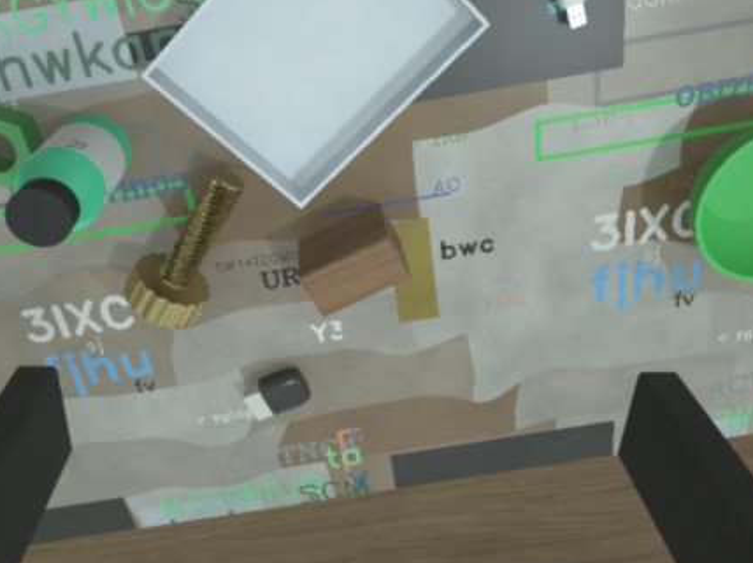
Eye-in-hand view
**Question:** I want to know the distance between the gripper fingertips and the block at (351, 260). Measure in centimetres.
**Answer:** 26.5 cm

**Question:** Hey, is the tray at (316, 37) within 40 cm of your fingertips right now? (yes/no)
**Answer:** yes

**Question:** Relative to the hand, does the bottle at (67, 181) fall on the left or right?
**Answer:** left

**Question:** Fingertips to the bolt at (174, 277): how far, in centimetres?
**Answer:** 29.4 cm

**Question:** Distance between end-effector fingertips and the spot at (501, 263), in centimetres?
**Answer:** 34.1 cm

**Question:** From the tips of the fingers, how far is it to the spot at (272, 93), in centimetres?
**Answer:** 28.3 cm

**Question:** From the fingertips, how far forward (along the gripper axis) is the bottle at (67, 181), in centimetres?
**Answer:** 20.6 cm

